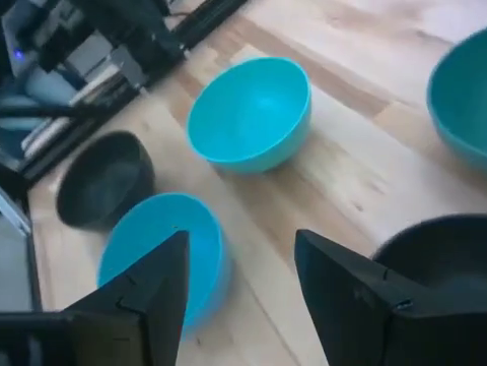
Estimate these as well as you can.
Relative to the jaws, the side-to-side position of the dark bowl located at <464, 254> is 17.3cm right.
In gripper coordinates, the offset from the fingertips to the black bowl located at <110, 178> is 16.3cm left, 10.8cm down and 36.8cm forward.
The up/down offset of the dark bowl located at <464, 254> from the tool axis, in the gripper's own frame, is 7.4cm down.
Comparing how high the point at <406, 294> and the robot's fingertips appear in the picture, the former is lower.
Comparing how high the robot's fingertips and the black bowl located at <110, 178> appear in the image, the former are lower.
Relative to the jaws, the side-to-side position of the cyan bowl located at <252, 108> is 4.3cm right.
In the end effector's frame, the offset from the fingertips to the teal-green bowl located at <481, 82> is 23.7cm right, 3.8cm up and 21.8cm forward.
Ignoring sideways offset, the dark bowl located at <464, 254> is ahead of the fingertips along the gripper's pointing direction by 10.8cm.
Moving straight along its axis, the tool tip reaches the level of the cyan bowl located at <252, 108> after 35.2cm.
